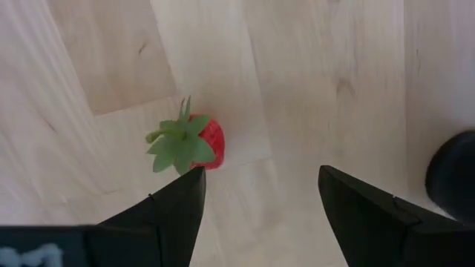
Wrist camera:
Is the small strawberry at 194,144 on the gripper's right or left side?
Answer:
left
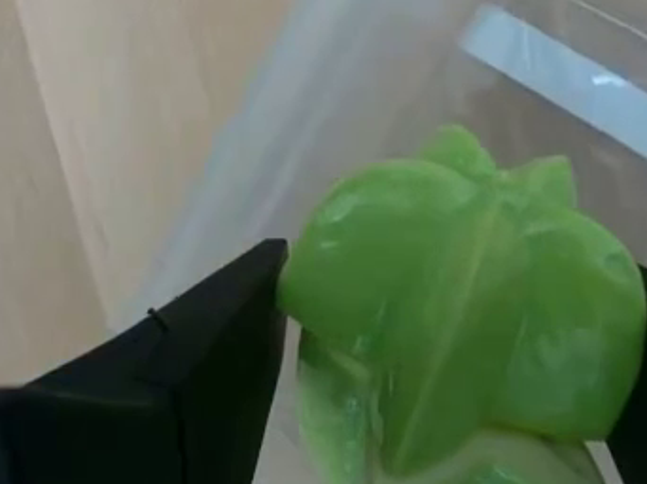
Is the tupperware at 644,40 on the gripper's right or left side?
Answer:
right
